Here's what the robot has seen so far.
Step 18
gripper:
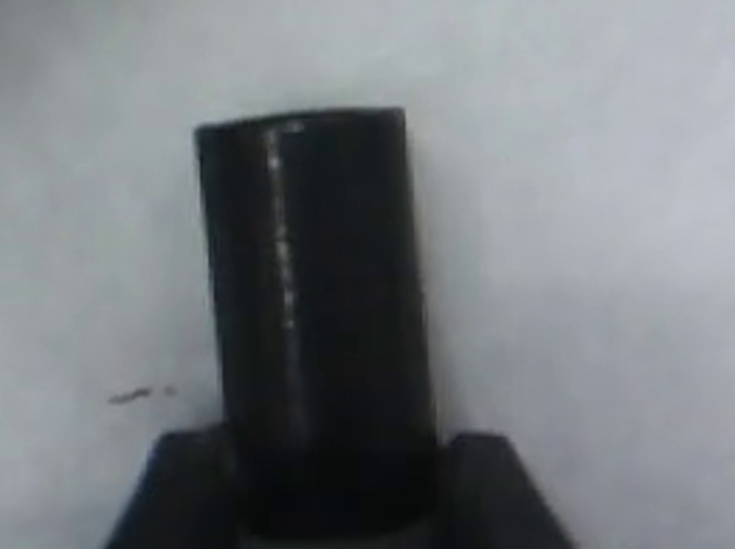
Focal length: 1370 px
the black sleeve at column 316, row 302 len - 1.4 in.
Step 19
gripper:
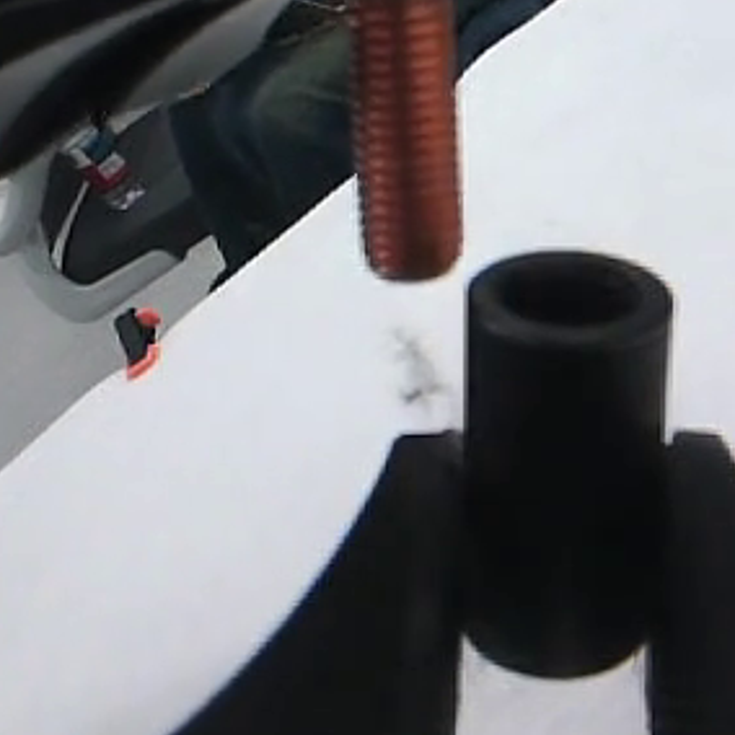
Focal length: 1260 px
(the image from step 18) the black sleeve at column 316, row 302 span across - 0.7 in.
